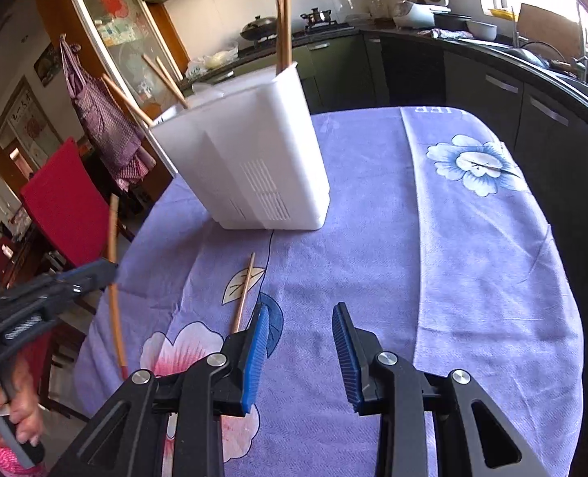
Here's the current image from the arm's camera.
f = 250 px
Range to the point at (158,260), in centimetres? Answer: 32 cm
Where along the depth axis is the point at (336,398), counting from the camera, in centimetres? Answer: 15 cm
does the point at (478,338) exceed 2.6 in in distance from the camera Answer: Yes
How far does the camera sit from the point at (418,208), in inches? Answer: 9 in
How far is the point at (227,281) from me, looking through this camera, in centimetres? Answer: 26 cm
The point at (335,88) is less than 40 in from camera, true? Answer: No
